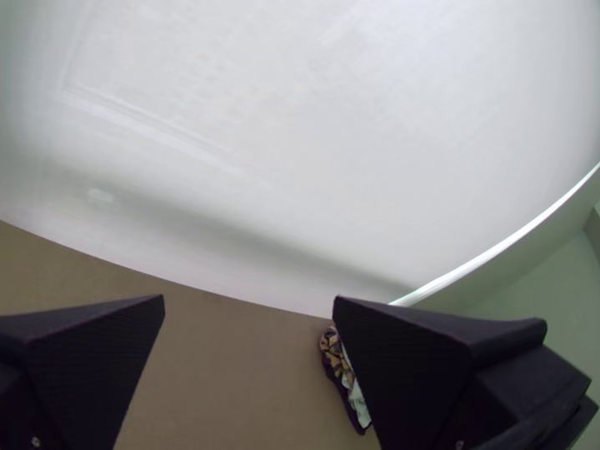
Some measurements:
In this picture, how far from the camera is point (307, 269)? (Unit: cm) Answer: I'd estimate 70.0 cm.
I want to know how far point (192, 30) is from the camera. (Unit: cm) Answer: It's 23.7 cm away.
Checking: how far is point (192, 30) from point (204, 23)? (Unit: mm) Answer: Around 14 mm.
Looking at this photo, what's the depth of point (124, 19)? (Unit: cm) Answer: That's 19.9 cm.
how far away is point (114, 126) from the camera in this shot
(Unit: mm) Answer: Depth: 295 mm.
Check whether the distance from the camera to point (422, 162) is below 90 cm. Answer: yep
